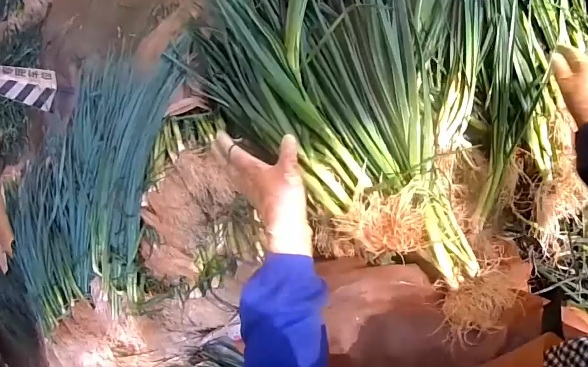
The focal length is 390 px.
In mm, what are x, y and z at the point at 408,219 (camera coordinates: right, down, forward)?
(161, 53, 535)

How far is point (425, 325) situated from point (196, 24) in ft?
2.918

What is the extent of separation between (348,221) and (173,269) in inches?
19.64

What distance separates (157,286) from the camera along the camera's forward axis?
92.4cm

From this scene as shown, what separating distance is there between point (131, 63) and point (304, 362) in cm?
94.9

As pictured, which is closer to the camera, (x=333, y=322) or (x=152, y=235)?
(x=333, y=322)

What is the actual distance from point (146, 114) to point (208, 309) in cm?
46.2

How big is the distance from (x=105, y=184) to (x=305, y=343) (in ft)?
2.277

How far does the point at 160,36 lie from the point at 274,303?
0.878m

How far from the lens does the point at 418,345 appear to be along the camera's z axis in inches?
17.29

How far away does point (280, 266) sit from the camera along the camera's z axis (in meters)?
0.447

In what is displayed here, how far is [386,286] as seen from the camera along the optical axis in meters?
0.527

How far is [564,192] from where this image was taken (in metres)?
0.529

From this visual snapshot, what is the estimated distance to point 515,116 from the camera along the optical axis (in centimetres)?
57.9

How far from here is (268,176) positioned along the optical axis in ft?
1.561

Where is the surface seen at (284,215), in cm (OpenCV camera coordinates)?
(-1.2, 3.7, 46.1)

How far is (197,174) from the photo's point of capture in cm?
77.9

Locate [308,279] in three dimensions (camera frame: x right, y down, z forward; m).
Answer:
(0.013, 0.113, 0.451)

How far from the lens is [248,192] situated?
509 millimetres
